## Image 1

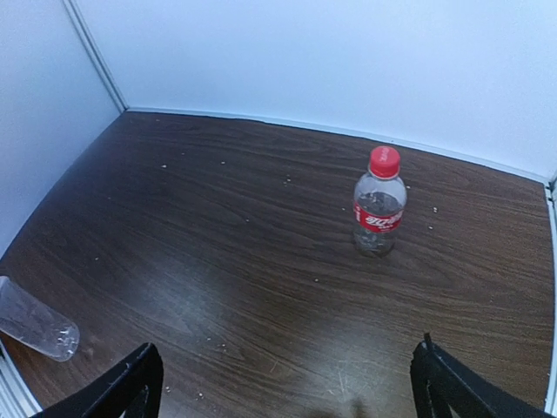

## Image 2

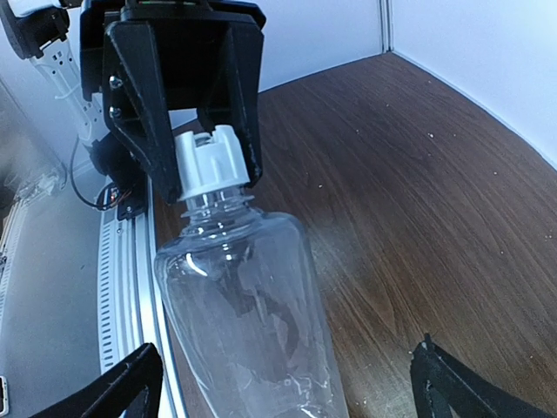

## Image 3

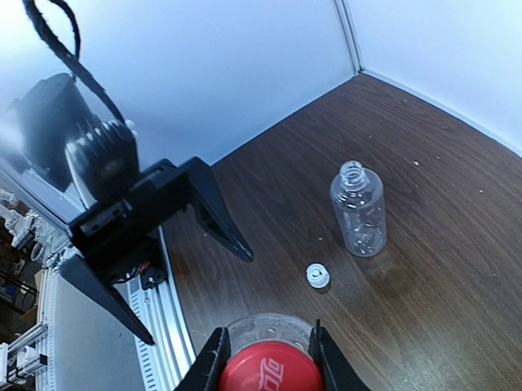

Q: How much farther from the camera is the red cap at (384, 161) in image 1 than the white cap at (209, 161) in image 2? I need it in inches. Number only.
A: 6.6
